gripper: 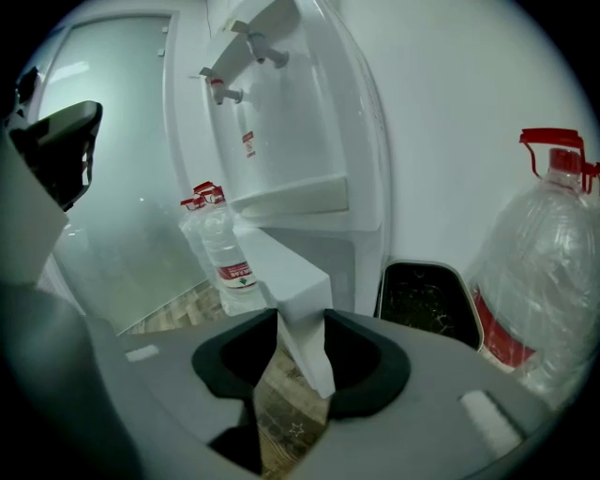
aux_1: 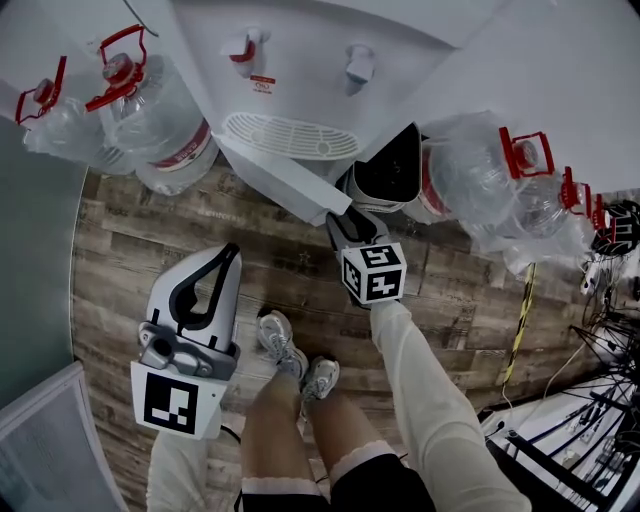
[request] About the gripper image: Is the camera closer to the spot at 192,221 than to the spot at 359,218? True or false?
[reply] false
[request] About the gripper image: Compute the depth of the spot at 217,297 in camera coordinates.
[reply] approx. 25.9 in
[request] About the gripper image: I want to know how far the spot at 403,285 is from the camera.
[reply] approx. 13.0 in
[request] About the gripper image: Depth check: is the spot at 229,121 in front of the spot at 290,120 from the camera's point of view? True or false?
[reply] false
